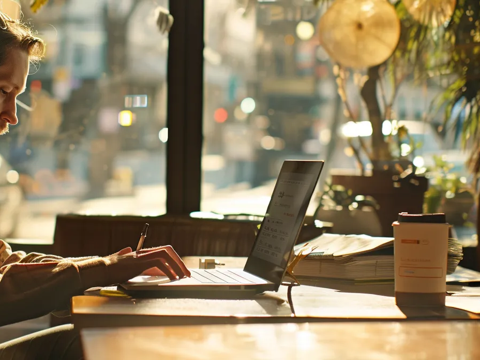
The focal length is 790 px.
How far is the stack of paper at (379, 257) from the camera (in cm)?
180.8
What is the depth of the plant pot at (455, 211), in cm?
393.8
